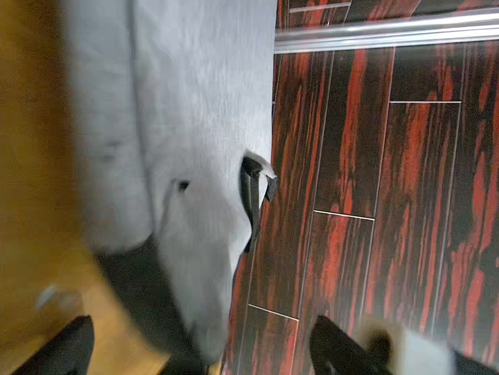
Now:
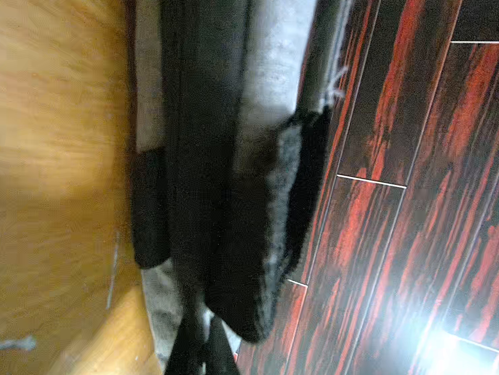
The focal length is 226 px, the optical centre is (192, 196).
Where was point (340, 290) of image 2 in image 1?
hidden
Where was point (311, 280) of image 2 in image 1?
[301, 314]
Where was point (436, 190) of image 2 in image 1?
[400, 221]
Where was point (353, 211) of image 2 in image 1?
[332, 243]
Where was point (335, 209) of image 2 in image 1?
[316, 241]
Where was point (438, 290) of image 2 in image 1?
[419, 316]
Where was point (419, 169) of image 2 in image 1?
[383, 203]
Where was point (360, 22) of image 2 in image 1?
[317, 88]
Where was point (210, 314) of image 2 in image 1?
moved
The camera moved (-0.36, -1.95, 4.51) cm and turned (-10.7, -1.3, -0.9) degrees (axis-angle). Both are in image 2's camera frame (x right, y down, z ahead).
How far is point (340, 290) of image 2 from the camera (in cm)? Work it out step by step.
Same point in image 1: hidden, so can't triangulate
Depth by eye: about 45.9 cm
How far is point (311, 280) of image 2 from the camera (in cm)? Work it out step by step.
Same point in image 1: (301, 314)
Lens distortion: small, but non-square pixels can throw off triangulation
Depth by eye: about 47.9 cm
